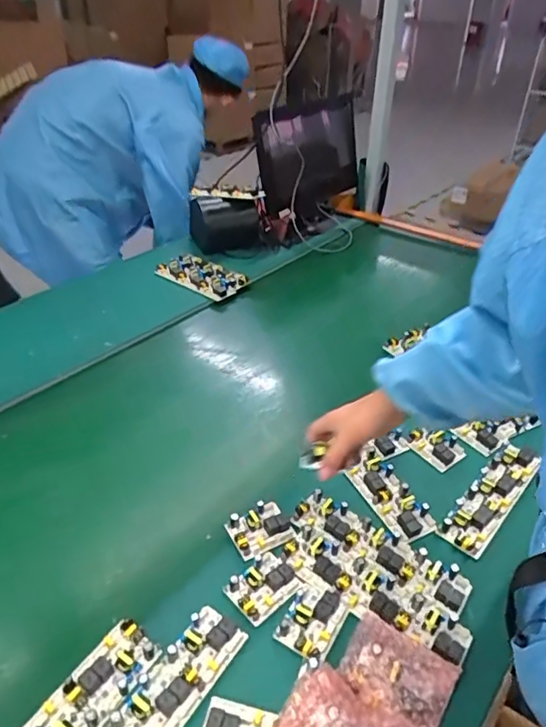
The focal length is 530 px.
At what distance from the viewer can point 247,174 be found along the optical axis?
4.738ft

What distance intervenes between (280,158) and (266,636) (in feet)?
3.922

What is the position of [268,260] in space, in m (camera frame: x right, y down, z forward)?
(-0.012, -0.293, 1.509)

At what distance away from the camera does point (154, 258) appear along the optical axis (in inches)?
59.18

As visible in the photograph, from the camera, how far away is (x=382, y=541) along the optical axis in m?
0.716

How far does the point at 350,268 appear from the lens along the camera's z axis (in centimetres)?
157.1

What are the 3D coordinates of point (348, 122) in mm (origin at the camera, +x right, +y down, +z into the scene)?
(248, -790, 1732)

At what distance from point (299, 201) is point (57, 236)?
92.2 cm

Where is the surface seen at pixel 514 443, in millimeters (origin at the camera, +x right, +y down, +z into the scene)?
(396, 131, 869)

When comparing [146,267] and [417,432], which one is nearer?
[417,432]

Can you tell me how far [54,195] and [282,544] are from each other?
167.1 centimetres

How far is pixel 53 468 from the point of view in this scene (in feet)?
2.980

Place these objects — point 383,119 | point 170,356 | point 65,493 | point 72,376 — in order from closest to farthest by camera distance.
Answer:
point 65,493
point 72,376
point 170,356
point 383,119

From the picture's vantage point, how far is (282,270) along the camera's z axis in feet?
4.866

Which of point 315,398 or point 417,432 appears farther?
point 315,398

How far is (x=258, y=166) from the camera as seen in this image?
141.7cm

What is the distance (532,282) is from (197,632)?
521mm

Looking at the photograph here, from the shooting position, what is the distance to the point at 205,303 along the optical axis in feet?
4.313

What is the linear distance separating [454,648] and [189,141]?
197.7cm

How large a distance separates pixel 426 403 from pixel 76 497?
0.659 m

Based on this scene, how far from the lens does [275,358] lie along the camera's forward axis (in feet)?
4.278

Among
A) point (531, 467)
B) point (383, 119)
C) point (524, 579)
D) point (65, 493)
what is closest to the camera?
point (524, 579)

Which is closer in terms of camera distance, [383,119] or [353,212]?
[383,119]
